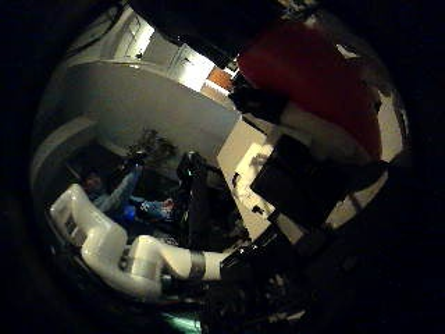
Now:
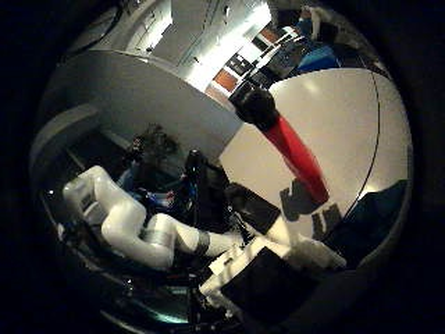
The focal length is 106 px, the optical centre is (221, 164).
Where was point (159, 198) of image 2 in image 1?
[157, 207]
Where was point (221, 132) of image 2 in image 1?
[220, 131]
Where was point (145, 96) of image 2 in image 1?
[138, 101]
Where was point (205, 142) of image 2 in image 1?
[203, 142]
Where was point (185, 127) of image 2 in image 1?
[182, 129]
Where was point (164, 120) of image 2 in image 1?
[160, 124]
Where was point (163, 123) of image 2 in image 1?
[159, 127]
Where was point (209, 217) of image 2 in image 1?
[207, 230]
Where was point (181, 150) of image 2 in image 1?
[180, 153]
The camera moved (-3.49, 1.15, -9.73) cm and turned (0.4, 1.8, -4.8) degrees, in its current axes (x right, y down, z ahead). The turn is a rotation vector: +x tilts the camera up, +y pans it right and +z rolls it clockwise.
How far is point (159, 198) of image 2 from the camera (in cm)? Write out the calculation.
In image 1: (157, 207)
Lens distortion: too large to triangulate
Depth ~ 89.0 cm
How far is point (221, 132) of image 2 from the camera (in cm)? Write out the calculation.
In image 1: (220, 131)
Lens distortion: small
Corrected for the turn = (220, 131) rotated by (-0.4, -1.8, 4.8) degrees = (219, 132)
Shift in x = 219 - 221 = -2 px, too small to triangulate
Depth ~ 193.4 cm
